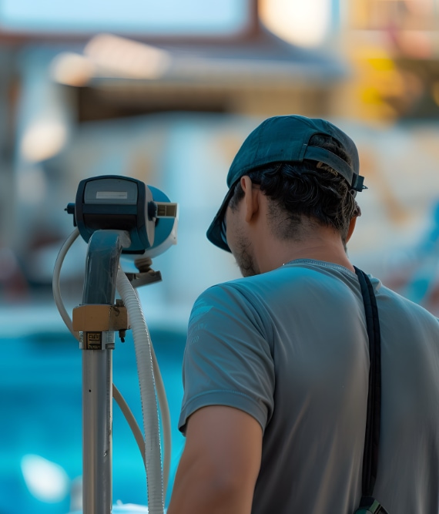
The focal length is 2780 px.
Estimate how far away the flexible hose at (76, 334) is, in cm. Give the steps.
Opposite edges: (71, 232), (144, 465)
Physical size: about 37.5 cm
Apparent size = sqrt((144 - 71)^2 + (465 - 232)^2) = 244 px
Distance from the camera = focal length * physical size / apparent size = 2780 * 37.5 / 244 = 427.3 cm
